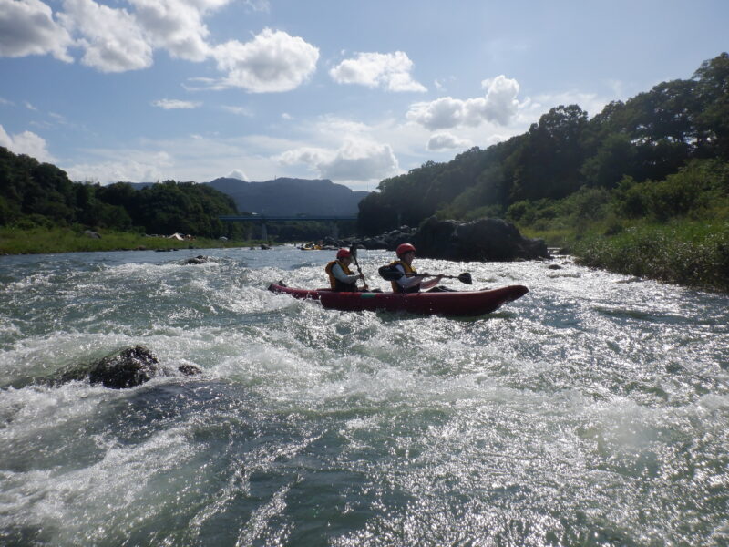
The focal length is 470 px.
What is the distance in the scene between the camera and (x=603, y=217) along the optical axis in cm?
2427

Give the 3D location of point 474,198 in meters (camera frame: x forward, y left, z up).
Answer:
(56.59, -13.12, 8.99)

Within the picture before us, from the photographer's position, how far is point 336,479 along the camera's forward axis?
282cm

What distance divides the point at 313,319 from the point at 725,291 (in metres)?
7.91

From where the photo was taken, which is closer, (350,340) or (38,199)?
(350,340)

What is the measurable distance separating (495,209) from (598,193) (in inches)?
790

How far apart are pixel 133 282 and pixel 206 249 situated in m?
28.9

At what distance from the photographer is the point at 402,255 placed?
28.5ft

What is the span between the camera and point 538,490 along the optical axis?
2.69 m

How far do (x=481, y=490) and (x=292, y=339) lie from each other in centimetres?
418

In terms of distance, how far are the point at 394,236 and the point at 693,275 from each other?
26.1 metres

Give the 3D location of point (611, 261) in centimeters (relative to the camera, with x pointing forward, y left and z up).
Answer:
(1371, -716, 36)

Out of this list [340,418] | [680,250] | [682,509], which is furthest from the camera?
[680,250]

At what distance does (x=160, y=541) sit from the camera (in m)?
2.32

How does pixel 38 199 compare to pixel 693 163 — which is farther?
pixel 38 199

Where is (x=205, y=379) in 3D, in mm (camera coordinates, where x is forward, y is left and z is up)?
(4547, 1527, -1019)

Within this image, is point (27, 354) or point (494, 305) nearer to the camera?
point (27, 354)

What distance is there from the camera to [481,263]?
19828 millimetres

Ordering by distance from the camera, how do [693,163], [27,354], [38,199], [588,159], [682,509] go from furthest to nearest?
[38,199] → [588,159] → [693,163] → [27,354] → [682,509]

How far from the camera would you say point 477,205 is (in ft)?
182

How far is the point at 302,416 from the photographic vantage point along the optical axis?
3773 mm

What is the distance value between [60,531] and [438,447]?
2.20 metres

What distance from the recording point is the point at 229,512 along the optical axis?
2.52m
